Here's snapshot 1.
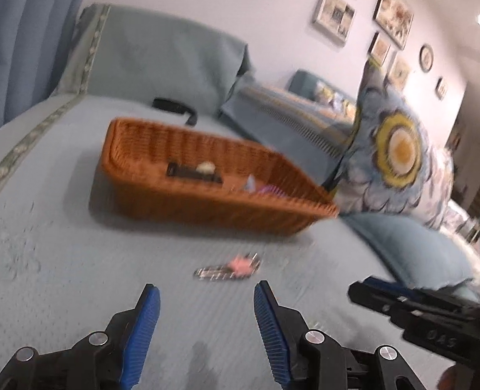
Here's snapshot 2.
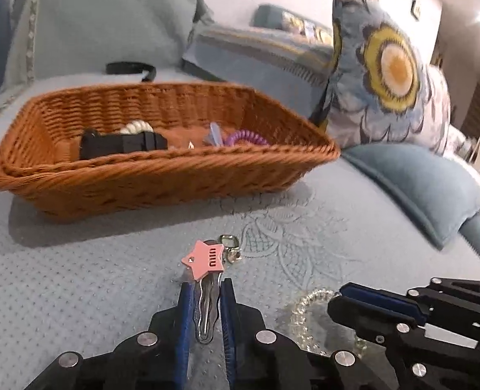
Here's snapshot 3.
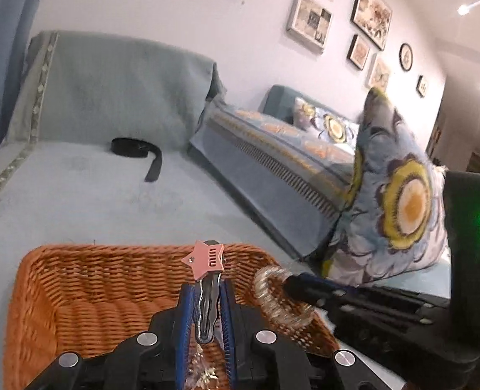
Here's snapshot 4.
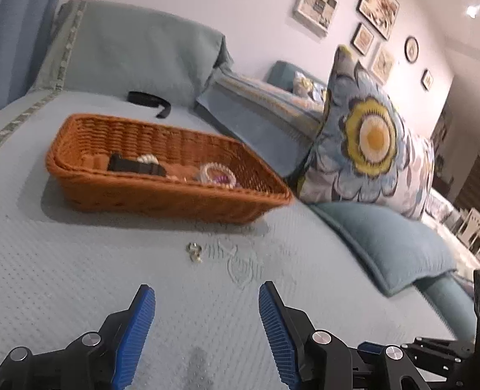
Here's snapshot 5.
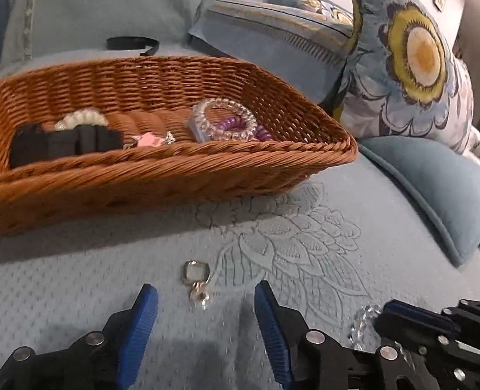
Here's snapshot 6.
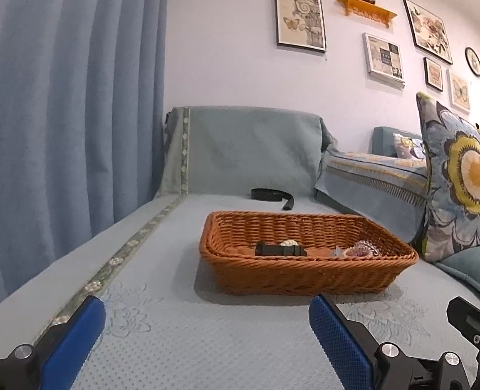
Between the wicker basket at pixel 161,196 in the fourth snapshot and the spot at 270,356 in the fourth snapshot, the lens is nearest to the spot at 270,356 in the fourth snapshot.
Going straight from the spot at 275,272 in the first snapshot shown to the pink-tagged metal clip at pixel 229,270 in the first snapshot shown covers 2 inches.
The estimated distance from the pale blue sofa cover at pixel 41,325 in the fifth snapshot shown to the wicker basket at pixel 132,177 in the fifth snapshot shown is 3 inches.
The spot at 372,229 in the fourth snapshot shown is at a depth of 19 inches.
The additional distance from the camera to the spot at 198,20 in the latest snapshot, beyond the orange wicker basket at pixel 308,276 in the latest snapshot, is 39 inches.
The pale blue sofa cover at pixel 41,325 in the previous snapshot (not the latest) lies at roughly 3 inches from the camera.
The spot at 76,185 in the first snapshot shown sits 10 inches from the camera.
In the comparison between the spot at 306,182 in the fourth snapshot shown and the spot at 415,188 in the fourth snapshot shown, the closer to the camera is the spot at 306,182 in the fourth snapshot shown.
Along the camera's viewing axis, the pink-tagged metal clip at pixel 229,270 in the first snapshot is 9 inches out.
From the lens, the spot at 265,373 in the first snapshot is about 6 inches away.
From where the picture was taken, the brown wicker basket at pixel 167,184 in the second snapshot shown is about 7 inches away.
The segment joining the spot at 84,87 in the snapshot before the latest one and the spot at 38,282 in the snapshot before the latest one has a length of 8 inches.
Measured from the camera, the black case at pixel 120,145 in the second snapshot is 6 inches away.
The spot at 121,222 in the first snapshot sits 9 inches from the camera.
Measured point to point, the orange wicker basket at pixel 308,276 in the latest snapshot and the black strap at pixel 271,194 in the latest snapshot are 33 inches apart.
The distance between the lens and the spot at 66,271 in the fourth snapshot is 7 inches.
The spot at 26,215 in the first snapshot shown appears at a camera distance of 7 inches.
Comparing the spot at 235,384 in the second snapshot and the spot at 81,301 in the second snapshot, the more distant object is the spot at 81,301 in the second snapshot.
